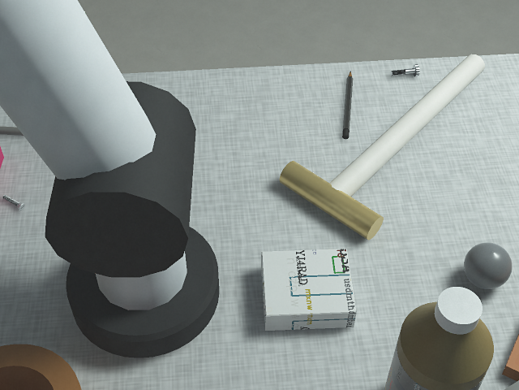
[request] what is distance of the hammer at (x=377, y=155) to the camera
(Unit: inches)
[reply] 32 in.
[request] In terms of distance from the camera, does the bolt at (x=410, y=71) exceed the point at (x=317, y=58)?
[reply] Nope.
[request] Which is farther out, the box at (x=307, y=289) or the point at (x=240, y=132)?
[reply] The point at (x=240, y=132).
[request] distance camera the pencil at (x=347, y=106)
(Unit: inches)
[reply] 35 in.
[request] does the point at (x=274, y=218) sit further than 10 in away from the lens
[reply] Yep.
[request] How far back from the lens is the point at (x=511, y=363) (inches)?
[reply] 26 in.
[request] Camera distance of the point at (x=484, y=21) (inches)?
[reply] 99 in.
